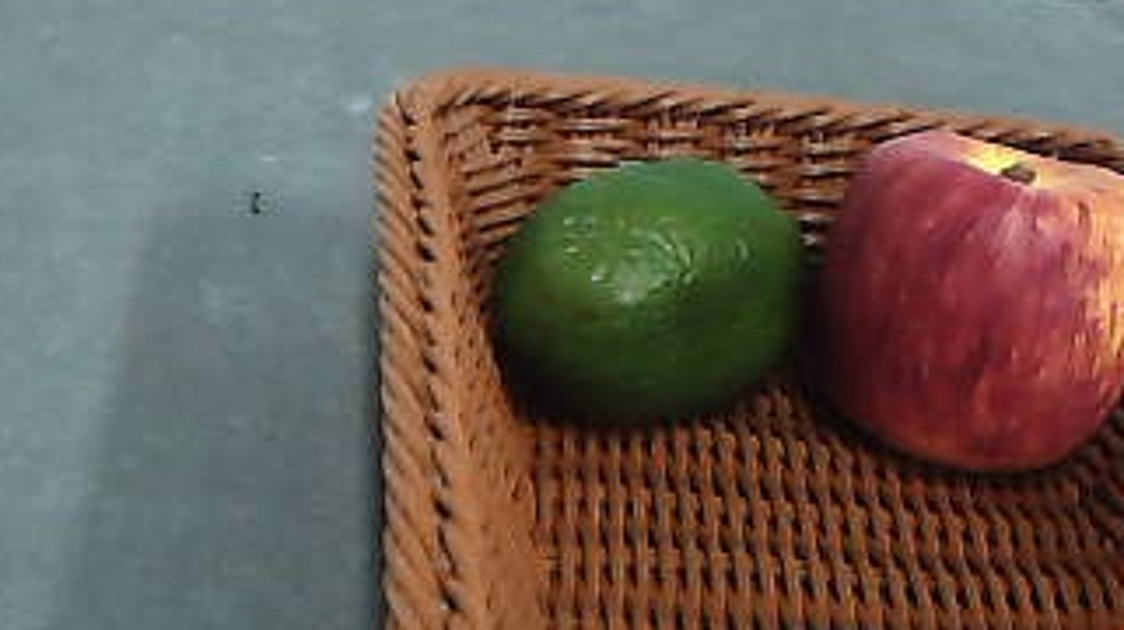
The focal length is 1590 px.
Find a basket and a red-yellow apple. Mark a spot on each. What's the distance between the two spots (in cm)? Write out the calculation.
Basket: at (565, 561), depth ≈ 32.2 cm
Red-yellow apple: at (985, 299), depth ≈ 32.8 cm
Difference across the image ≈ 10.2 cm
Depth difference = 32.8 - 32.2 = 0.6 cm
Straight-line distance = √(difference across the image² + depth difference²) = √(10.2² + 0.6²) = 10.2 cm
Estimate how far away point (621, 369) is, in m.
0.34
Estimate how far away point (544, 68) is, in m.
0.60
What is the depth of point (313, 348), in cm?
40.6
